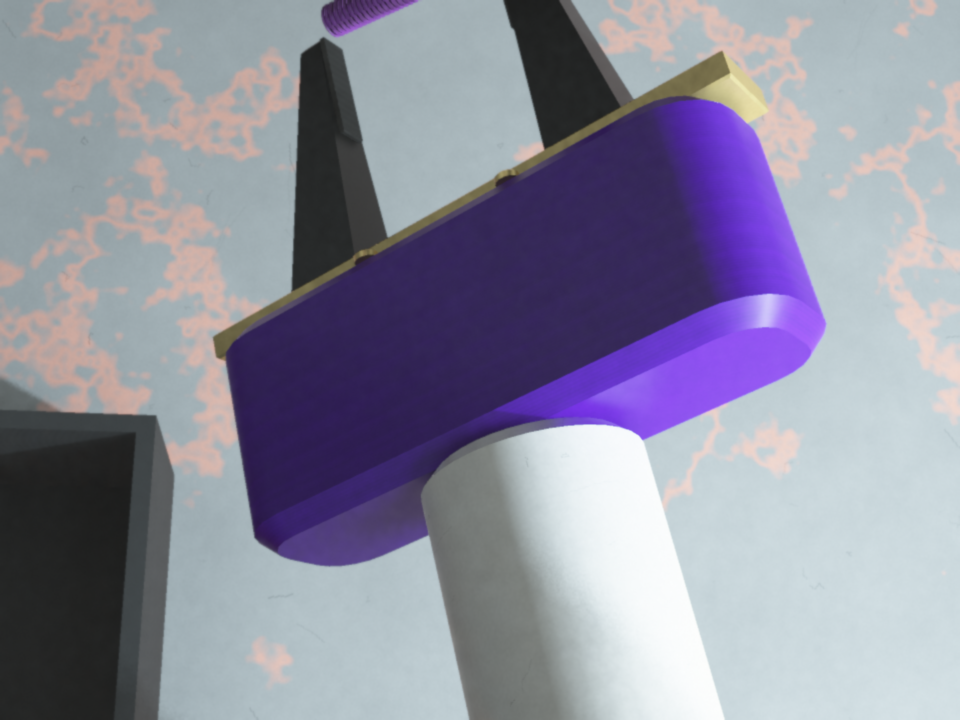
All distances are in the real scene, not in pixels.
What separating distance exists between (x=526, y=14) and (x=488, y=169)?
262 mm

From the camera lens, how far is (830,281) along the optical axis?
21.91 inches

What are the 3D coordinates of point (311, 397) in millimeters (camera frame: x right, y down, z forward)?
(-32, 7, 281)

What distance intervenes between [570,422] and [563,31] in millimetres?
81

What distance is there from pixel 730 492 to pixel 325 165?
262 mm

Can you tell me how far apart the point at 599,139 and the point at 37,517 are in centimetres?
30.0

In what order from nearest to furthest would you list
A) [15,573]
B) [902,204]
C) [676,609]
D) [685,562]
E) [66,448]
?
[676,609] → [66,448] → [15,573] → [685,562] → [902,204]

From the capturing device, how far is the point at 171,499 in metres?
0.493

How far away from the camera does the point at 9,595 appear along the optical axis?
18.89 inches

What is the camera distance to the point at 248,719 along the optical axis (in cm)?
48.0

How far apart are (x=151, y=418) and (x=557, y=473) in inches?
8.40

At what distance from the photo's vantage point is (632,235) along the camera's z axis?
25.0cm

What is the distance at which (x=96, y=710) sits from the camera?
472 mm

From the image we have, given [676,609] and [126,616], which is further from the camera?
[126,616]

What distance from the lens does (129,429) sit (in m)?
0.429

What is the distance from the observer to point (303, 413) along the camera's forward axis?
281mm

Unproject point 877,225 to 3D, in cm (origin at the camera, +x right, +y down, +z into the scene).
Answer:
(15.4, -5.2, 56.7)

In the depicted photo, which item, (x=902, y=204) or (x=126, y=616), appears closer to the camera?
(x=126, y=616)

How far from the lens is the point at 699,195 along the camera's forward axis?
246mm

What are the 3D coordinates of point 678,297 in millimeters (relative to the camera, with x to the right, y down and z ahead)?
(33, -10, 242)

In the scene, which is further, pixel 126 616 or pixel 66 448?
pixel 66 448

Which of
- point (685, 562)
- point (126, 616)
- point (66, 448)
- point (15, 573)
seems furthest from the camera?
point (685, 562)
